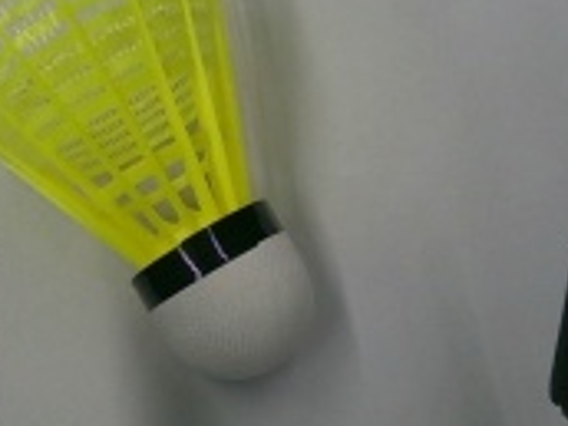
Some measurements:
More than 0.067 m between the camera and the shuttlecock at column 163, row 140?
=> yes
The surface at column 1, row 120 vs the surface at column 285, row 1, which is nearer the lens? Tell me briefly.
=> The surface at column 1, row 120, it seems.
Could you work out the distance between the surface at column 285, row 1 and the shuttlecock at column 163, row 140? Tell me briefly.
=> ~0.055 m
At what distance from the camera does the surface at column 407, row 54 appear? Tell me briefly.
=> Around 0.150 m.
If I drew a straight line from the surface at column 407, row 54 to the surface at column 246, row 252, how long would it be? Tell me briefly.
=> Just about 0.060 m.
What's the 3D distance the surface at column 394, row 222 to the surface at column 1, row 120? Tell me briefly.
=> Straight line: 0.073 m.
